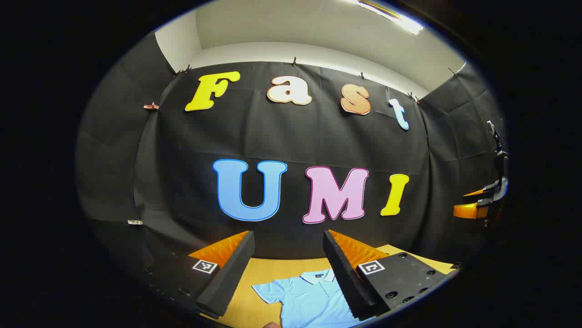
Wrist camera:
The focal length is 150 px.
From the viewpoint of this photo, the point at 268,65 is 27.2 in away.
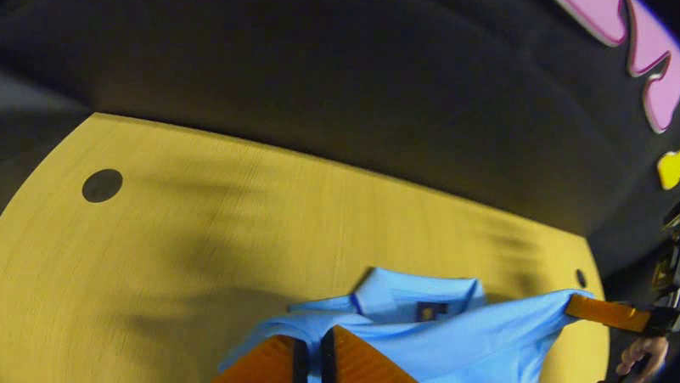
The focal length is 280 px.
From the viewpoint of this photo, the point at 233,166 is 12.6 in away.
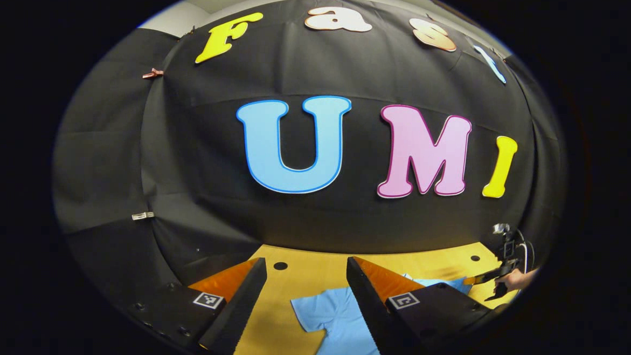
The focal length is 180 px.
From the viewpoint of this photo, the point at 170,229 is 19.0 in away.
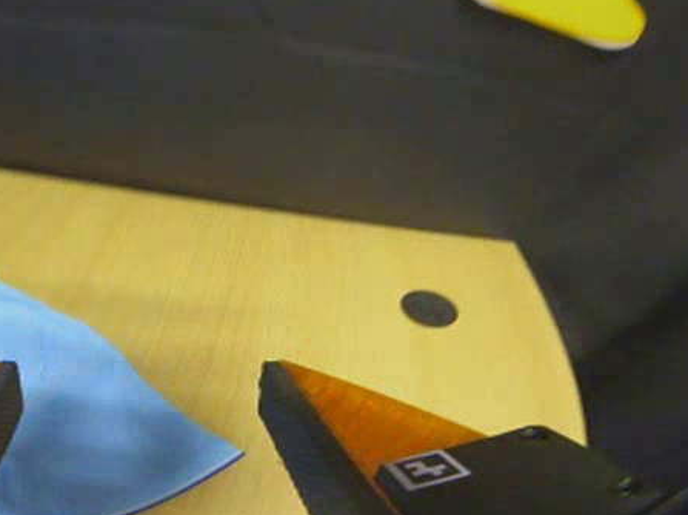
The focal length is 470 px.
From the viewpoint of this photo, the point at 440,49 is 13.7 in away.
